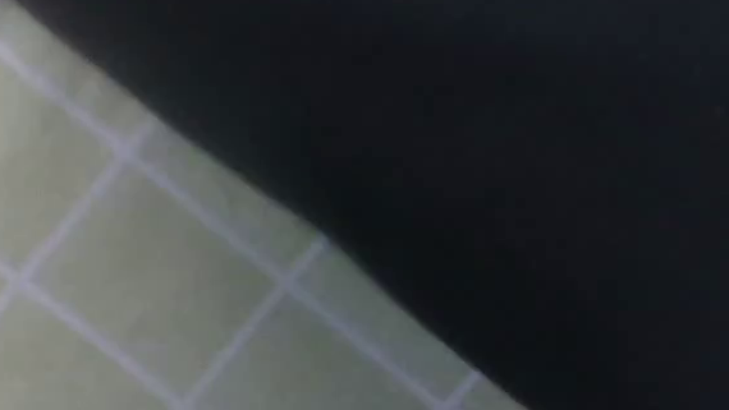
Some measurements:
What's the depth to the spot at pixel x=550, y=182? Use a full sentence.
The photo places the spot at pixel x=550, y=182 at a depth of 10.3 inches.
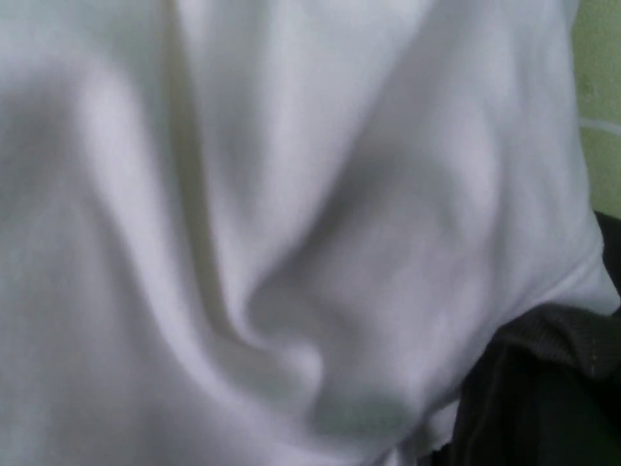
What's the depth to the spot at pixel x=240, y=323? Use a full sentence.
The photo places the spot at pixel x=240, y=323 at a depth of 4.1 inches.
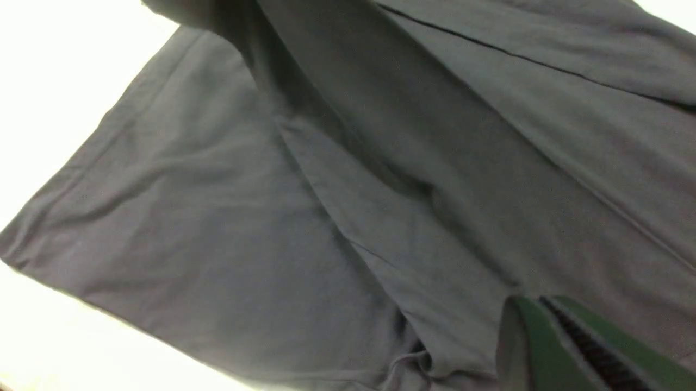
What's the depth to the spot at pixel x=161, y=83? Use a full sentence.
The photo places the spot at pixel x=161, y=83 at a depth of 18.7 inches.
